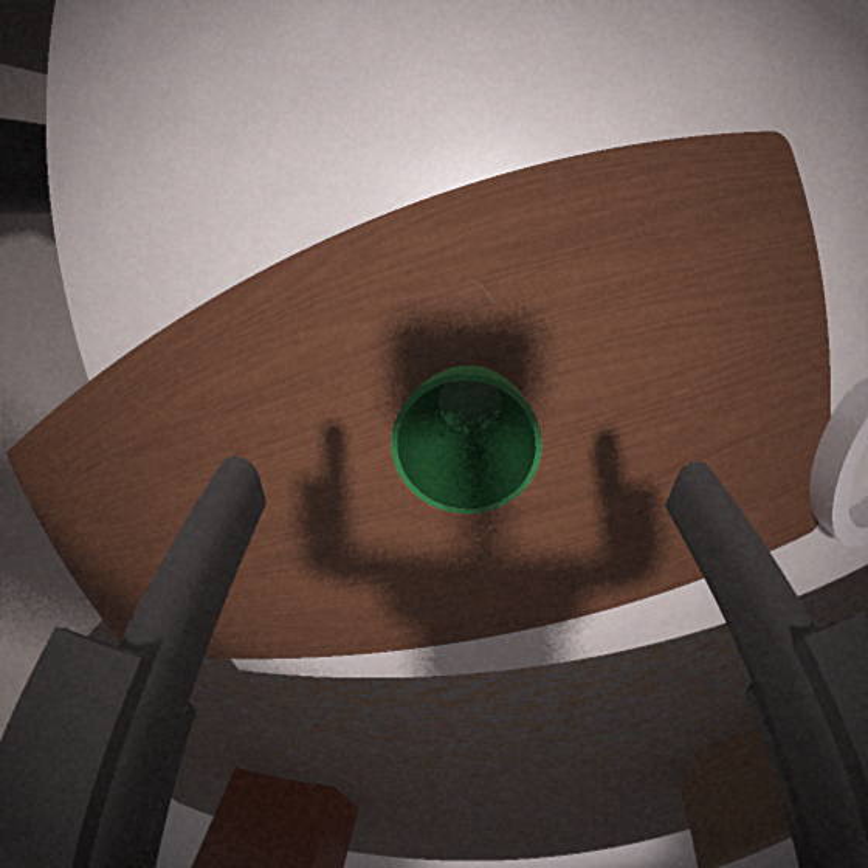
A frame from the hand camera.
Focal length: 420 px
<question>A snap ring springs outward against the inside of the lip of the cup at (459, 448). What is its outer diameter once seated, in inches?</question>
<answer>1.8</answer>
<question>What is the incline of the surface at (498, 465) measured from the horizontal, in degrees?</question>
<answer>81</answer>
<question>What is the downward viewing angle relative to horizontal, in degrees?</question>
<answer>68</answer>
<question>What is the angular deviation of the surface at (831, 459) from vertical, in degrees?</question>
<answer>0</answer>
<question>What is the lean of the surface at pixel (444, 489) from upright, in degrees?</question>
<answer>5</answer>
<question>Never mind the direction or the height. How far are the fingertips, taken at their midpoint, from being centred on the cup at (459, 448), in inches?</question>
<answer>0.3</answer>
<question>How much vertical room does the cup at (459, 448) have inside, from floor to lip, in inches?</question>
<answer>2.0</answer>
